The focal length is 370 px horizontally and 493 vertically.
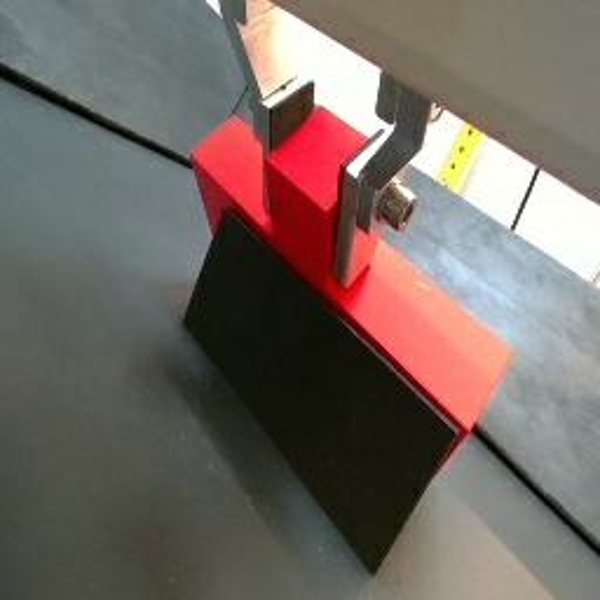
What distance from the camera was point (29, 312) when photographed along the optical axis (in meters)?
0.127

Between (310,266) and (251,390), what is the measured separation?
0.158 ft

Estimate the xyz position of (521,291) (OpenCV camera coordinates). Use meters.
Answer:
(0.239, -0.008, 0.381)

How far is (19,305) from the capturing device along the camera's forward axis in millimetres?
127

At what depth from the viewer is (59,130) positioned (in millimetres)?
297

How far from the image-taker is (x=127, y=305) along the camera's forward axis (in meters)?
0.165

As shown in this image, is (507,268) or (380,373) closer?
(380,373)

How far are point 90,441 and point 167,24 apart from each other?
0.477 metres

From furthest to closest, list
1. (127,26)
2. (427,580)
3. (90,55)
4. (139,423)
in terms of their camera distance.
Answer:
(127,26) → (90,55) → (427,580) → (139,423)

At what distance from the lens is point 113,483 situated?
0.098m

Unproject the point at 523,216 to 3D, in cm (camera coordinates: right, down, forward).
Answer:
(34.7, -9.7, 54.6)

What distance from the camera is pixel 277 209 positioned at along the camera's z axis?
0.142m

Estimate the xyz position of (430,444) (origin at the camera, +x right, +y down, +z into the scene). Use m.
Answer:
(0.045, 0.035, 0.120)

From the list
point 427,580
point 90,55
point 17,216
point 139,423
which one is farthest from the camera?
point 90,55

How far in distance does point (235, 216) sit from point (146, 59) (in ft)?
1.165

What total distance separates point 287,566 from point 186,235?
21.3 cm

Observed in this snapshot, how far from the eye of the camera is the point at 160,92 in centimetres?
44.6

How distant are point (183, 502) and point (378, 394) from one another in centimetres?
6.9

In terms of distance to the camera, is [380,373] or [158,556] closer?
[158,556]

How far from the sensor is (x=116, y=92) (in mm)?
393

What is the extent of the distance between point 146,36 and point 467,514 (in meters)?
0.483

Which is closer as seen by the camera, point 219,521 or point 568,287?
point 219,521

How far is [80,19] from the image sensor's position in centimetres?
36.5
